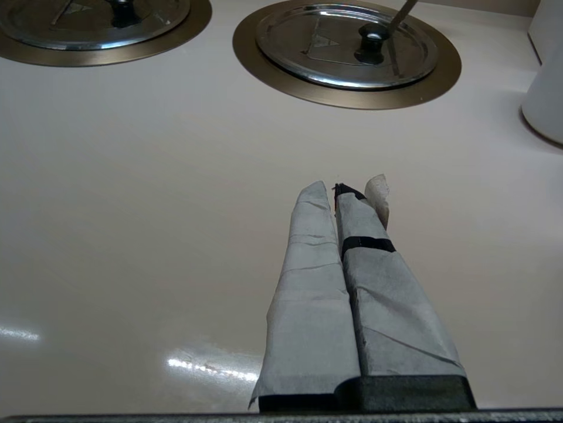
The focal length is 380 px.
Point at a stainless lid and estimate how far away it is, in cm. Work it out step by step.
Location: (332, 59)
Edges: (256, 40), (437, 53)
Apparent span = √((437 - 256)² + (53 - 40)²) = 181 px
Actual span ≈ 22.9 cm
Distance from the camera = focal length · actual span / apparent span = 380 · 22.9 / 181 = 48.1 cm
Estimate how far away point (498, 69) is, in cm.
47.3
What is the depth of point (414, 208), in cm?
31.3
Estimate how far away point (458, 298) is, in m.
0.266
